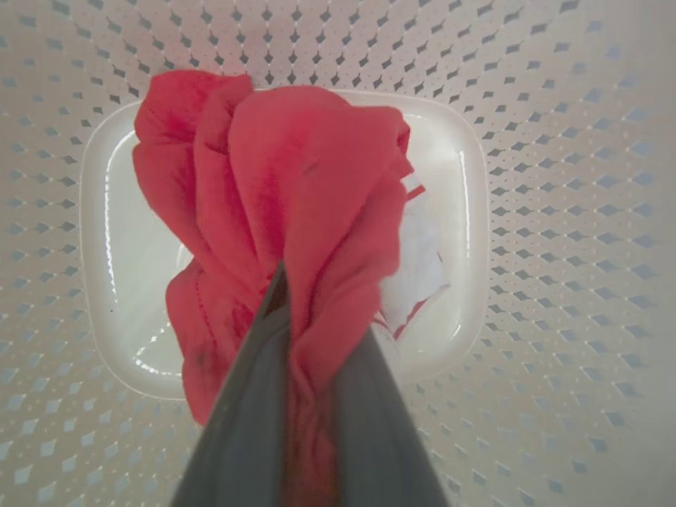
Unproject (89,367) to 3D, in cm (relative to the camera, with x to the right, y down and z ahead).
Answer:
(-14.3, 6.6, 19.0)

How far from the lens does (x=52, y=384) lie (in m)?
0.165

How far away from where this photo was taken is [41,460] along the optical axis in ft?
0.476

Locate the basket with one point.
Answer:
(574, 210)

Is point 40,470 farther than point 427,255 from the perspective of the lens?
No

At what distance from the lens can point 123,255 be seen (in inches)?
8.59

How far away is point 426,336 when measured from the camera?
26.0 centimetres

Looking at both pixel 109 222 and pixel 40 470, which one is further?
pixel 109 222

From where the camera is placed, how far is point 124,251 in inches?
8.61

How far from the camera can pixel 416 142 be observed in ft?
0.780

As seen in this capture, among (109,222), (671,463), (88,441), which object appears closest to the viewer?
(671,463)

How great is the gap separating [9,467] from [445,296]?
0.255 metres

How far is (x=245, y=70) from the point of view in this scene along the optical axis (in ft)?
0.601

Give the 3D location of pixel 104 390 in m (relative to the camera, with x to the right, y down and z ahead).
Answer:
(-0.136, 0.080, 0.194)

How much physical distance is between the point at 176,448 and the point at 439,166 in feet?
0.796

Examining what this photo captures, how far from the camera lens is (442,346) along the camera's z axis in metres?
0.259

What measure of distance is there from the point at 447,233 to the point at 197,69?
189 mm

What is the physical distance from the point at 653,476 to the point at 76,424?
0.259 meters
